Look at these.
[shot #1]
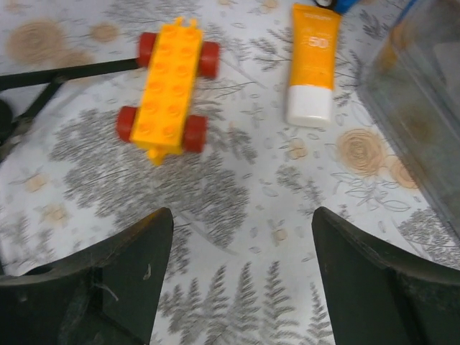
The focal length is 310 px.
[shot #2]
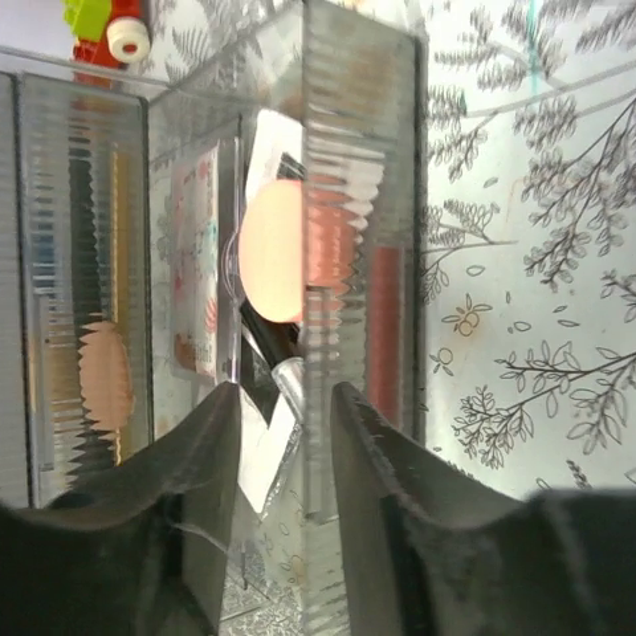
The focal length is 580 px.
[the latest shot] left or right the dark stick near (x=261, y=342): Left
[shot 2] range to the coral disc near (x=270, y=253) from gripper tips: 0.090 m
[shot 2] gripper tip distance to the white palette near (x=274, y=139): 0.140 m
